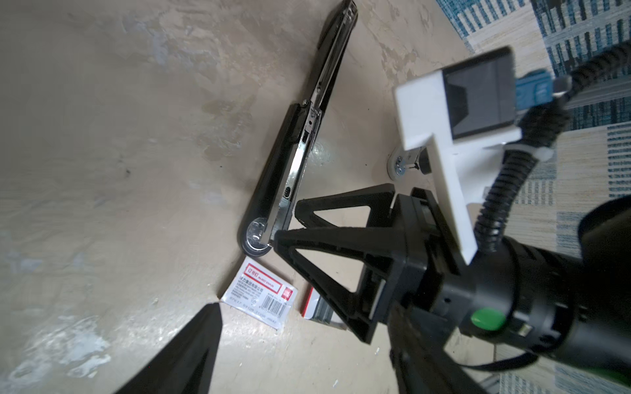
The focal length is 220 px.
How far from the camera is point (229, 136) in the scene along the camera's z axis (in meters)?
0.202

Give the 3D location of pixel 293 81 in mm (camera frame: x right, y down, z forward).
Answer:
(-10, -112, 242)

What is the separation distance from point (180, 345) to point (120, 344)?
0.138 m

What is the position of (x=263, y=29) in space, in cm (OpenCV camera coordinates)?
(-4.0, -15.3, 22.4)

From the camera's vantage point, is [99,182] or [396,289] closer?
[396,289]

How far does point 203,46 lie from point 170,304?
7.98 inches

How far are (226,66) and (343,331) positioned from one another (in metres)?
0.308

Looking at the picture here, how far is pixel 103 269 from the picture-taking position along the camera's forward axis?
15.2cm

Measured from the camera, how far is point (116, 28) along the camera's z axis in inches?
6.26

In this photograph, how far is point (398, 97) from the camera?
10.3cm

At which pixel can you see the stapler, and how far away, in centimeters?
(290,143), 22.5 centimeters

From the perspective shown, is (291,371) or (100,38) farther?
(291,371)

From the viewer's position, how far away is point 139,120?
0.166m

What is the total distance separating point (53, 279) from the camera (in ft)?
0.457

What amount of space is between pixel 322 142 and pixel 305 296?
0.548ft

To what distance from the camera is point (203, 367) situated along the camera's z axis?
81mm

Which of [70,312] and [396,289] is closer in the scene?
[396,289]

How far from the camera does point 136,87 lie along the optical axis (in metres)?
0.165
